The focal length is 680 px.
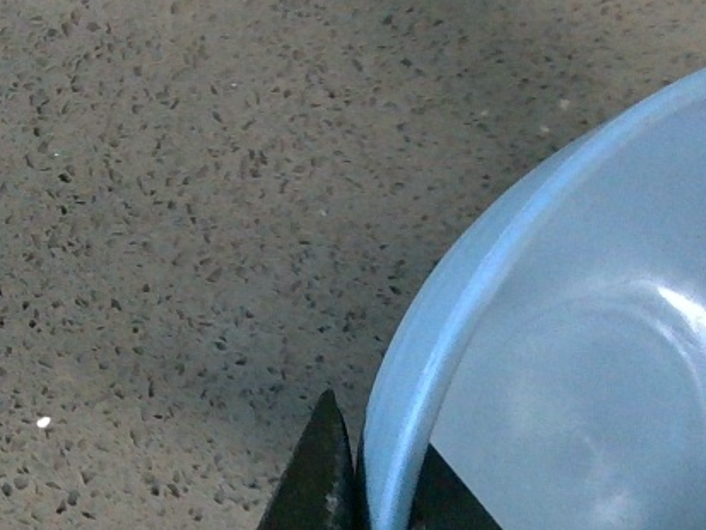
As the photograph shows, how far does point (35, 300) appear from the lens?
134 mm

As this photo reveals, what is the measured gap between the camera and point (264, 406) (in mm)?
146

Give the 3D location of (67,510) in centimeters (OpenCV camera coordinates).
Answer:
(-5.7, 4.9, 13.0)

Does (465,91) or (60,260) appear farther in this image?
(465,91)

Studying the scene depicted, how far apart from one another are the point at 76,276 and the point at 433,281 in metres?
0.083

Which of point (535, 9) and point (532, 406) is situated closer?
point (532, 406)

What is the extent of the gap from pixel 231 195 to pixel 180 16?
0.045 m

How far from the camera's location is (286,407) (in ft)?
0.485

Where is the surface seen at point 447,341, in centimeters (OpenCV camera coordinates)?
(1.0, 0.8, 7.5)

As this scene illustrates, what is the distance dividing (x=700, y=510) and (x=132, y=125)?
0.475ft

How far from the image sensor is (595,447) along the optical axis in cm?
14.1

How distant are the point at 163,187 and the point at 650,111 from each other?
101 mm

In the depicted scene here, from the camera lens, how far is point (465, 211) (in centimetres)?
17.1

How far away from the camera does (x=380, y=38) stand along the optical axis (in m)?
0.174

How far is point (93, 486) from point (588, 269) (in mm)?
106

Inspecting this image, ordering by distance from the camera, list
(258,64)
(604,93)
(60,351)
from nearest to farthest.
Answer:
(60,351) < (258,64) < (604,93)

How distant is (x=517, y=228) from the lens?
0.243 ft

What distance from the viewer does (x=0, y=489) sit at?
0.126m

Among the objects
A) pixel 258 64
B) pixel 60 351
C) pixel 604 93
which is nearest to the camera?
pixel 60 351

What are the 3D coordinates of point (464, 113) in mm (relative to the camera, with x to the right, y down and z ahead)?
(28, -38, 177)

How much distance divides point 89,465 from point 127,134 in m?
0.071

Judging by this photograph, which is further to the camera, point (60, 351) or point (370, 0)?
point (370, 0)

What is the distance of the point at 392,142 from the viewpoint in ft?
0.554
